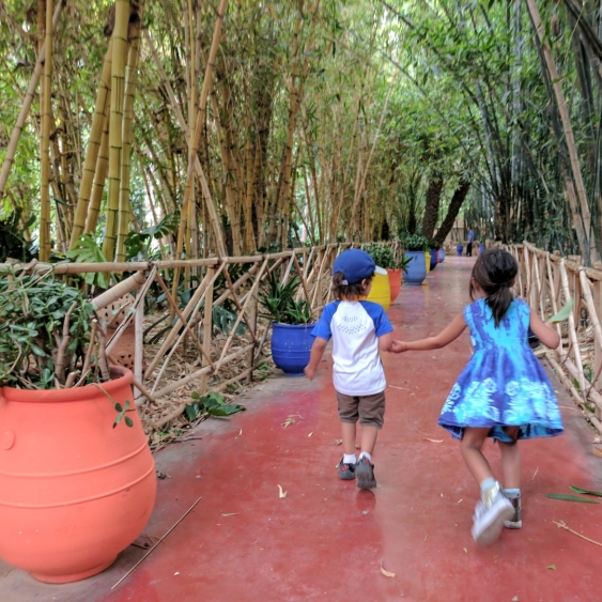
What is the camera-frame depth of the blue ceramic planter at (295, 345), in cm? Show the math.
Edges: (292, 324), (292, 374)
True size parallel to the image plane: about 29.6 cm
Size in pixels = 374 - 324 = 50 px
Focal length: about 570 px
Distance = focal length * true size / size in pixels = 570 * 29.6 / 50 = 337.4 cm
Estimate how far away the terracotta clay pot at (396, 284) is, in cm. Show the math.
Edges: (393, 268), (394, 304)
True size parallel to the image plane: about 42.7 cm
Size in pixels = sqrt((394 - 393)^2 + (304 - 268)^2) = 36 px
Distance = focal length * true size / size in pixels = 570 * 42.7 / 36 = 676.1 cm
